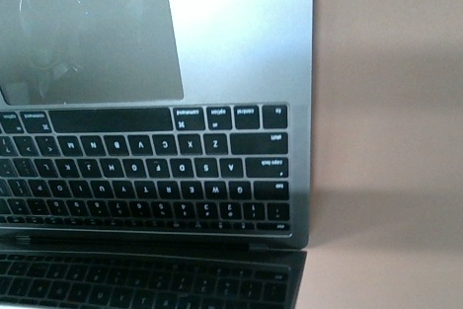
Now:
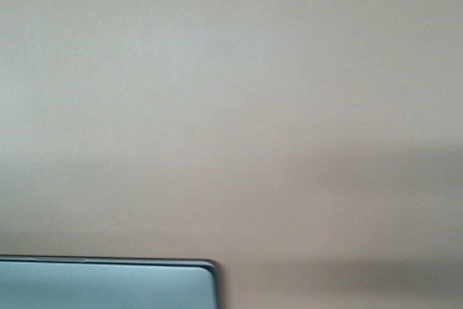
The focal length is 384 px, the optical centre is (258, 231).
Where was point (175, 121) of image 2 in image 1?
out of view
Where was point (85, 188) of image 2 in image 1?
out of view
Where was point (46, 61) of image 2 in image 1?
out of view
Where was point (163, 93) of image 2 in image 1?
out of view
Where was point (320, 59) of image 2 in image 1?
out of view
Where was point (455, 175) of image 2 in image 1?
out of view
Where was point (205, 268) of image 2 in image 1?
out of view
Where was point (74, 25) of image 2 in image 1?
out of view
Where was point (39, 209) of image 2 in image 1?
out of view
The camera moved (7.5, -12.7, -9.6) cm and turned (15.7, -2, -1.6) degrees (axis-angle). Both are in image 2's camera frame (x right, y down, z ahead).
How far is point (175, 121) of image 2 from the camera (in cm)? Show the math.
Match in image 1: out of view, so can't triangulate
Depth by eye ~ 30.5 cm
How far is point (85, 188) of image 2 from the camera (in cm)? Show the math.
Match in image 1: out of view, so can't triangulate
Depth by eye ~ 33.6 cm
